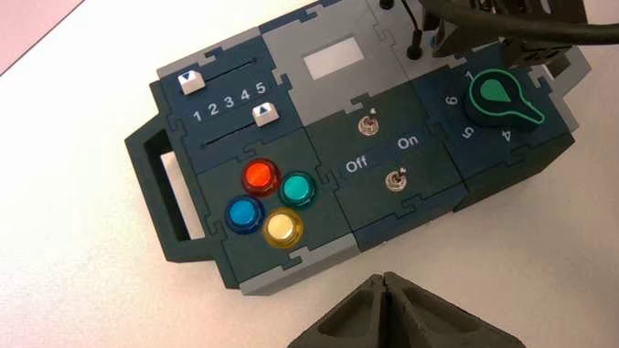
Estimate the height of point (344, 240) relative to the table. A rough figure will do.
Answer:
3 in
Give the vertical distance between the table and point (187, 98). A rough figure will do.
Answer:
3 in
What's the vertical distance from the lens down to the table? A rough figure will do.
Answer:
16 in
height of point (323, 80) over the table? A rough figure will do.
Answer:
3 in
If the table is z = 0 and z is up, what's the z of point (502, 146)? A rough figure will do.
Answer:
3 in
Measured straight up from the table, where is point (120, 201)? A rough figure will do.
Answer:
0 in
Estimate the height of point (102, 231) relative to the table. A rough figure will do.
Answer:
0 in
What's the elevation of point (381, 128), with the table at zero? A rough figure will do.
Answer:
3 in
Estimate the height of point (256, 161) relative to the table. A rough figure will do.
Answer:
4 in
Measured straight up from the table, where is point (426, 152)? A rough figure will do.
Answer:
3 in
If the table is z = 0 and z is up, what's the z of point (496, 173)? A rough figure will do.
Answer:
3 in
